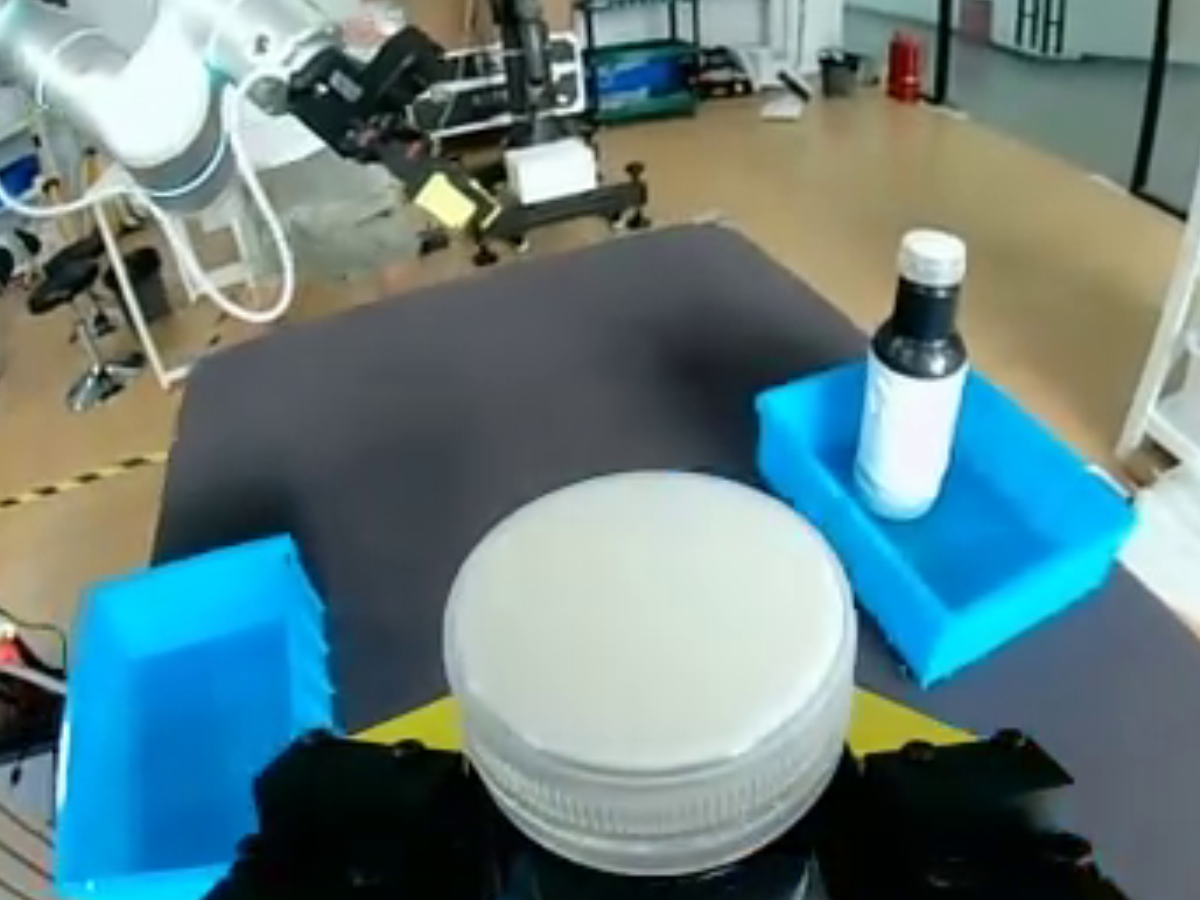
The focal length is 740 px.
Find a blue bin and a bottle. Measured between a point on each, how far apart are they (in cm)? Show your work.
Blue bin: pixel (1023, 537), depth ≈ 48.7 cm
Bottle: pixel (921, 362), depth ≈ 43.2 cm
Difference in the image plane ≈ 15.3 cm
Depth difference = 48.7 - 43.2 = 5.5 cm
Straight-line distance = sqrt(difference in the image plane^2 + depth difference^2) = sqrt(15.3^2 + 5.5^2) = 16.3 cm
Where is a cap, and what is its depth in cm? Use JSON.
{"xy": [648, 632], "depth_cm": 7.4}
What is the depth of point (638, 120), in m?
3.845
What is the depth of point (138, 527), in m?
1.496
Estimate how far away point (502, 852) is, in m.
0.087
